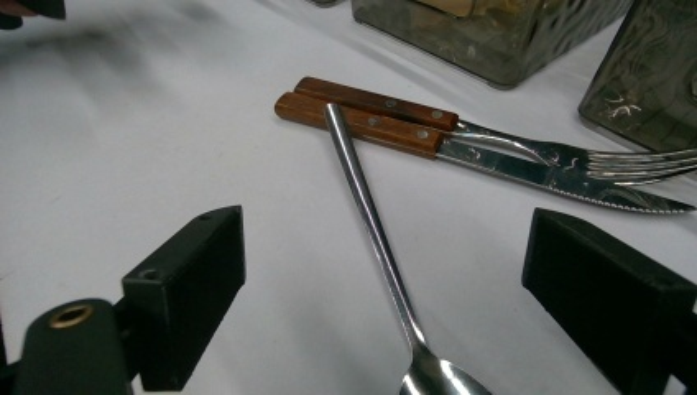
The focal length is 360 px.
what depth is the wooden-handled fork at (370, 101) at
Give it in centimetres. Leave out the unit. 19.9
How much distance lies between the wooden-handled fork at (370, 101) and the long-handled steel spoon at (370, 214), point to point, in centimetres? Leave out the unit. 7.3
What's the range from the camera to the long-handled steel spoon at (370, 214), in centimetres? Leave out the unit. 15.9
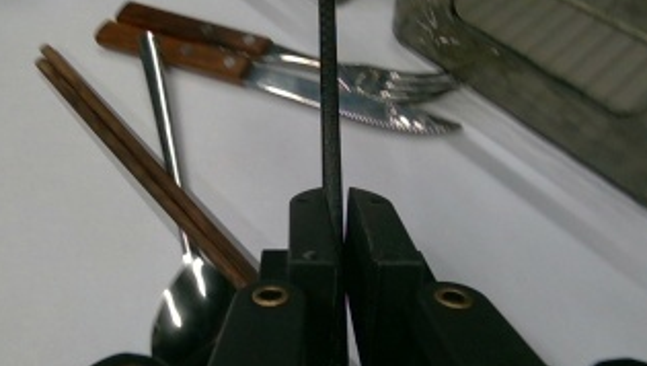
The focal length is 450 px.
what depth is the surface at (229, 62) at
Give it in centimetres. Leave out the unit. 22.6
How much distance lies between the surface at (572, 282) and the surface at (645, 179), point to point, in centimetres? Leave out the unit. 4.8
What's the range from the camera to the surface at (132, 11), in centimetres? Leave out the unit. 25.0
